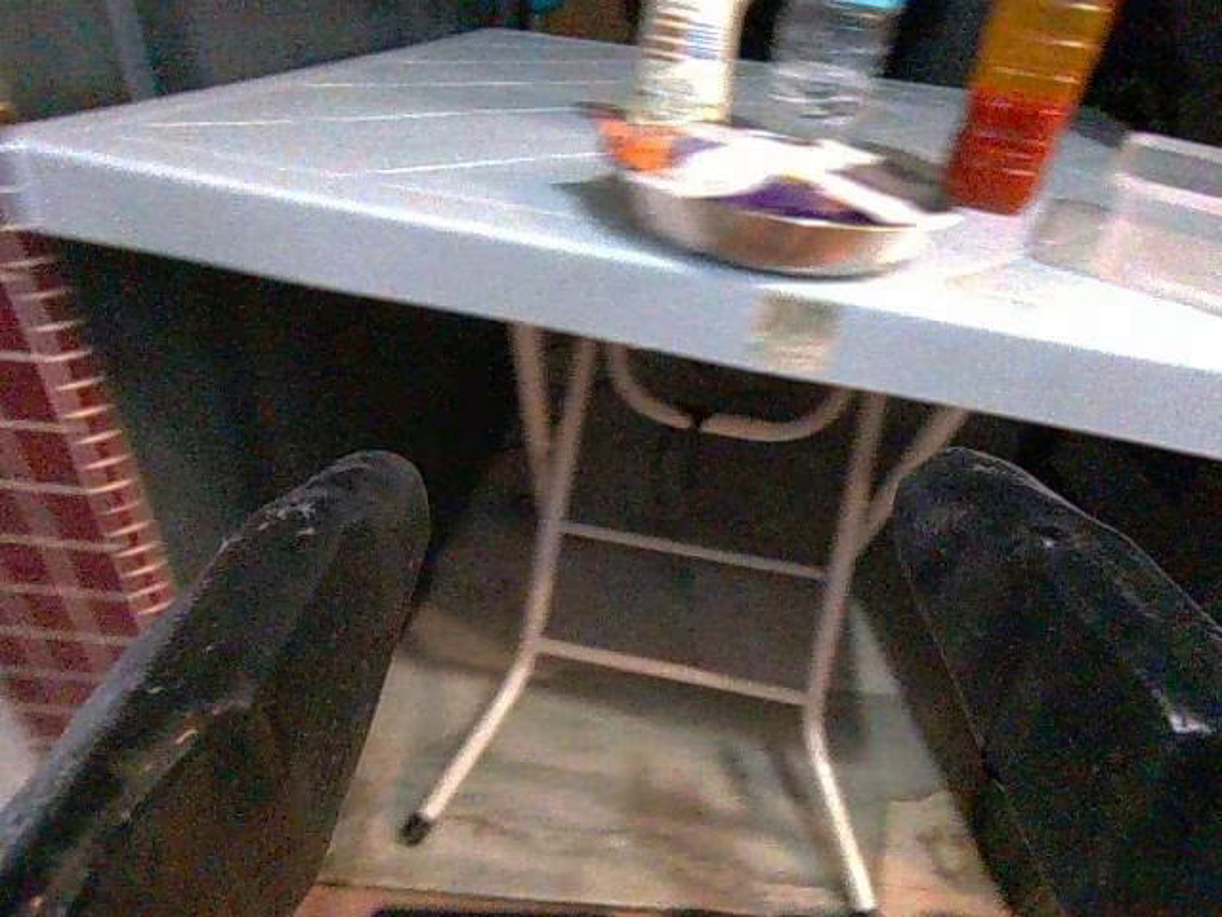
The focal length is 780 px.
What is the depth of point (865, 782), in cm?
92.5
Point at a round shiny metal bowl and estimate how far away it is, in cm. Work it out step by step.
Pixel: (757, 239)
Edges: (630, 209), (908, 261)
Apparent size = √((908 - 630)² + (261 - 209)²) = 283 px
Actual size ≈ 12.0 cm
Distance = focal length · actual size / apparent size = 780 · 12.0 / 283 = 33.1 cm
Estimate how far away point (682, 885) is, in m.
0.816
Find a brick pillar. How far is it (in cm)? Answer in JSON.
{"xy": [86, 581], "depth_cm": 52.1}
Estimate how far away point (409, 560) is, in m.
0.093
